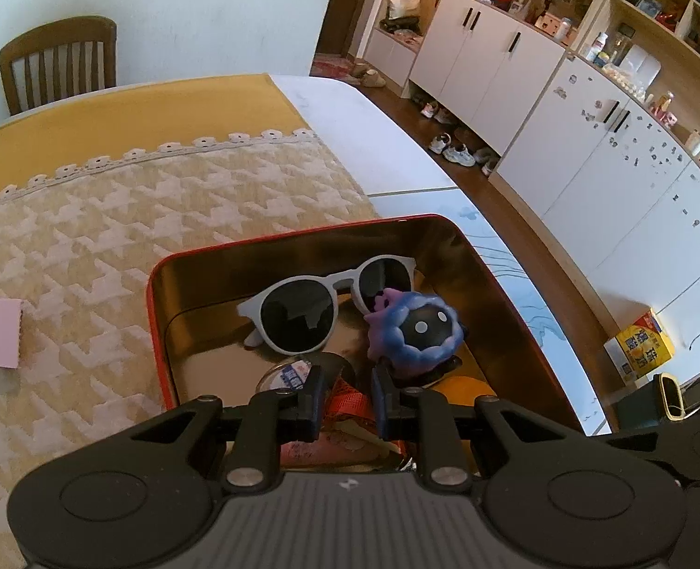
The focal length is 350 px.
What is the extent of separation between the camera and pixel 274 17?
861 millimetres

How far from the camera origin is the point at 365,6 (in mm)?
2168

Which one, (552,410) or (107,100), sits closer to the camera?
(552,410)

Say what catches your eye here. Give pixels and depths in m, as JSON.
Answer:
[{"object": "red tin", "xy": [156, 307], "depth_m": 0.134}, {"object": "orange-red packet", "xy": [347, 400], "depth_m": 0.147}]

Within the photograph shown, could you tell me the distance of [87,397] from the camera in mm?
146

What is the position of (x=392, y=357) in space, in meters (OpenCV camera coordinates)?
(0.021, 0.036, 0.168)

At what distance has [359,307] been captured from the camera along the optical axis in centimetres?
20.7

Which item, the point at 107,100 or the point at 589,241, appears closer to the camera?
the point at 107,100

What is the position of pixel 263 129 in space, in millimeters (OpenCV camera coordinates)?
(-89, -161, 328)

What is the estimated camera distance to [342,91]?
442 mm

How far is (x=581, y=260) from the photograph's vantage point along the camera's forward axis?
4.975 feet

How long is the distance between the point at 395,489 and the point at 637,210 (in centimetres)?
178.7

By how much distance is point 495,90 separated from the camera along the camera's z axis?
1.660 m

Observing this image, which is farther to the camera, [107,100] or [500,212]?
[500,212]

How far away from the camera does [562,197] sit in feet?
5.010

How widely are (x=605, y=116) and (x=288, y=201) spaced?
171.5cm

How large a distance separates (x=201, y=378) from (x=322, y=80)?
1.469 ft

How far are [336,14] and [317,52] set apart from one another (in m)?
0.378
